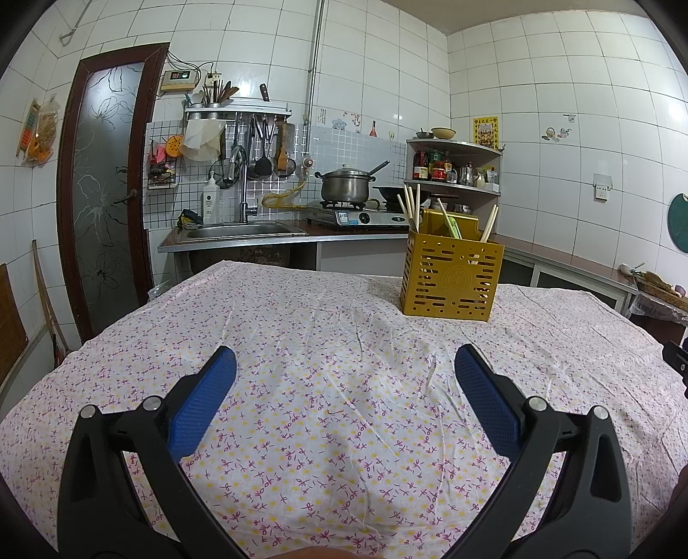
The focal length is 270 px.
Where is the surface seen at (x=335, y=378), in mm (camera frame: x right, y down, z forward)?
(-8, 104, 253)

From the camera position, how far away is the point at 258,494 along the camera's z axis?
0.12 m

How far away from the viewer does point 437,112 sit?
6.209ft

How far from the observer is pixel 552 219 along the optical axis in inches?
54.17

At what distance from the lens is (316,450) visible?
16.5 centimetres

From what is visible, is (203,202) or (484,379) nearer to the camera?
(484,379)

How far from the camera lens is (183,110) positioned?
3.413ft

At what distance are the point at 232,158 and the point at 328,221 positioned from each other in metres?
0.53

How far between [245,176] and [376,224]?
70.0 centimetres

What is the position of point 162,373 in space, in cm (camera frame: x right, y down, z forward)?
(-18.7, 10.2, 21.4)

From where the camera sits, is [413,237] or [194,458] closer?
[194,458]

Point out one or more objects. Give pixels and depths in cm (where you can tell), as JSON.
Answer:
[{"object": "yellow slotted utensil holder", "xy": [450, 277], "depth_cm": 38.7}, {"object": "steel pot", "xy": [346, 187], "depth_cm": 125.0}, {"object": "sink", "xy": [241, 232]}, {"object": "floral tablecloth", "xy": [336, 353], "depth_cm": 29.5}]

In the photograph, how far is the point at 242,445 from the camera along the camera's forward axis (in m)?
0.16

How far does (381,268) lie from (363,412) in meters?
1.15

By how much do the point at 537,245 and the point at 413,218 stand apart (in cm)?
153.6

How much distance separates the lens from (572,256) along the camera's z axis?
1.18 m

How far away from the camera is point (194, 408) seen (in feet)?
0.23

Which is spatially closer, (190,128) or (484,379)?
(484,379)
